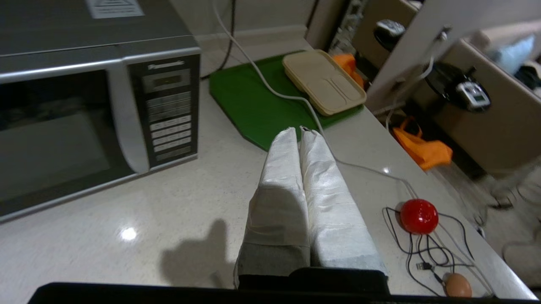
Prompt: Find a beige lidded box and give the pixel.
Response: (323, 80)

Prompt: Find the red ball and give the pixel.
Response: (418, 216)

Prompt: how far between the spot at (121, 84) and the egg at pixel (458, 285)
(Unit: inches) Digits only.
Response: 27

